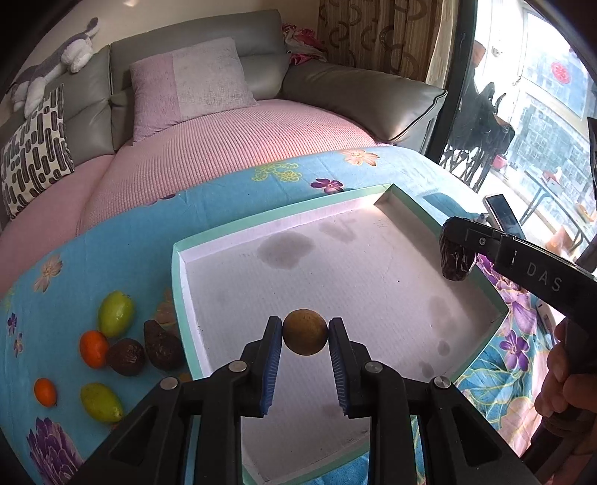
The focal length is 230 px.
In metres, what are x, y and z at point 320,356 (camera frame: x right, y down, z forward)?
(0.015, 0.076, 0.178)

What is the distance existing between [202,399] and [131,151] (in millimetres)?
677

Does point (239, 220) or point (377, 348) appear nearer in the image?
point (377, 348)

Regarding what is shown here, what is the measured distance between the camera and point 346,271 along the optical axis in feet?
0.761

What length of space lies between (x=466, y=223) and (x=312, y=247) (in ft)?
0.524

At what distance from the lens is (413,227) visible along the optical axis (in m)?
0.281

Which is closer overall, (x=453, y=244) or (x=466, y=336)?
(x=453, y=244)

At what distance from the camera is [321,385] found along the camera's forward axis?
16.2cm

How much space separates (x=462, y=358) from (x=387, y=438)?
0.194 m

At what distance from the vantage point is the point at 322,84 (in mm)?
615

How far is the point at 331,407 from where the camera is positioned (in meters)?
0.152

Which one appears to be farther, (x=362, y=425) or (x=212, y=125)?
(x=212, y=125)

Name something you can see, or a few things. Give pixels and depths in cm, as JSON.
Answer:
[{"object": "round brown fruit", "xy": [305, 338], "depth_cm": 11.5}, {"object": "tray", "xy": [179, 261], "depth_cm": 20.0}, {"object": "cloth", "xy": [123, 231], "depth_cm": 25.4}, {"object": "green fruit", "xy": [116, 313], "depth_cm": 16.1}]

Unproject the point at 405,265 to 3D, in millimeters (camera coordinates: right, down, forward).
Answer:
(116, 2, 241)

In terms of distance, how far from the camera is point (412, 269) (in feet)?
0.778

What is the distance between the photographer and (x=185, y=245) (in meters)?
0.211

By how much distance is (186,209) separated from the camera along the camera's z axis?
0.929 ft

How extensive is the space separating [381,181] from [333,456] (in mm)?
377
